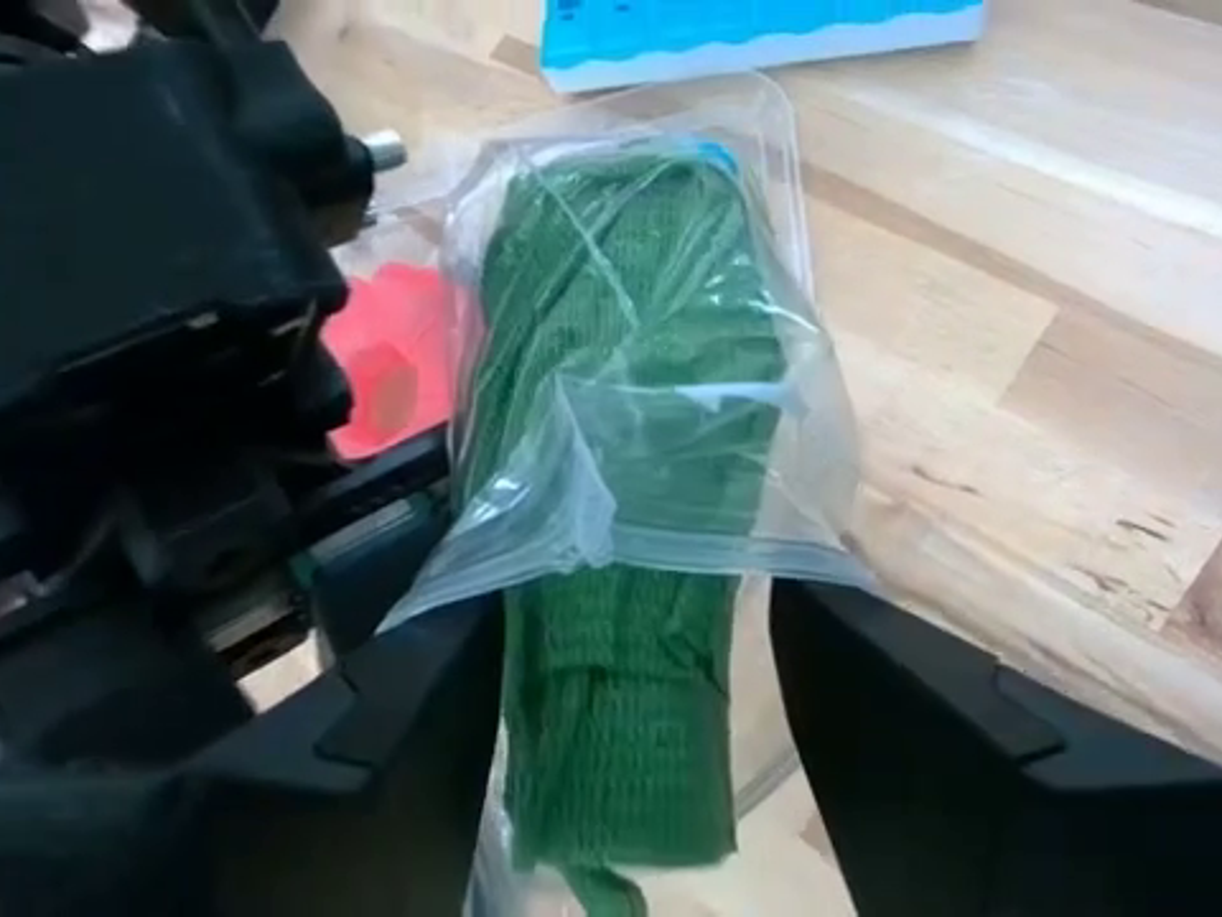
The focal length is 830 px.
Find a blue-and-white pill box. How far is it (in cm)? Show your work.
Location: (617, 42)
Edges: (543, 45), (915, 45)
Apparent size = 915 - 543 = 372 px
True size ≈ 16.1 cm
Depth = focal length × true size / apparent size = 830 × 16.1 / 372 = 35.9 cm
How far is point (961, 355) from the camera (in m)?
0.317
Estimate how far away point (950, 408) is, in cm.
31.5
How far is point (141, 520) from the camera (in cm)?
11.6
